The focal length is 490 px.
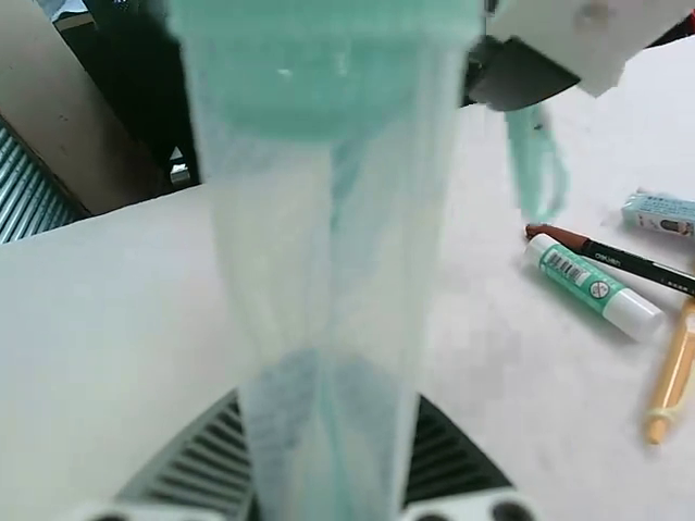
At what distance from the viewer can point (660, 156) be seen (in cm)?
32.7

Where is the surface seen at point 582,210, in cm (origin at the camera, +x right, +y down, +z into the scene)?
(14.4, -3.1, 30.8)

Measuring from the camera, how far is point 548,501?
0.20m

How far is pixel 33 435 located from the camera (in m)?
0.26

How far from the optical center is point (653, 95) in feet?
1.21

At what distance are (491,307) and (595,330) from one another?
1.98 inches

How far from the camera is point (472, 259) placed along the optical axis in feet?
0.94

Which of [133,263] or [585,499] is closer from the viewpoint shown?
[585,499]

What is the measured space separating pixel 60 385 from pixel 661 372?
1.010 feet

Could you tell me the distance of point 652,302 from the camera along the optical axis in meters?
0.26

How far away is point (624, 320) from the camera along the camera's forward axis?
24.1 cm

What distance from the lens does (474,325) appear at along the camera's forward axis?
0.26 metres

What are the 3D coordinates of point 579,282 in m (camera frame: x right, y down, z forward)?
(0.119, 0.011, 0.259)

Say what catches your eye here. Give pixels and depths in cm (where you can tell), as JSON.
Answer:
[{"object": "orange pen", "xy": [673, 376], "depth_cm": 22.2}, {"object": "dark brown pen", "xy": [608, 256], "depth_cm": 27.1}, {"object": "green-and-white glue stick", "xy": [591, 285], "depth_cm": 25.5}, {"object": "small pale-blue block", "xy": [656, 212], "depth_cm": 28.4}, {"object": "translucent mint-green fabric pouch", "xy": [324, 216]}]

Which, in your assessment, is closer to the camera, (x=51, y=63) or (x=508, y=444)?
(x=508, y=444)

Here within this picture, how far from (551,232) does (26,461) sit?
308 millimetres

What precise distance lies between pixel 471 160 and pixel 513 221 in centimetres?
6.1

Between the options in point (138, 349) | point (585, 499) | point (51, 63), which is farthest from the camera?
point (51, 63)
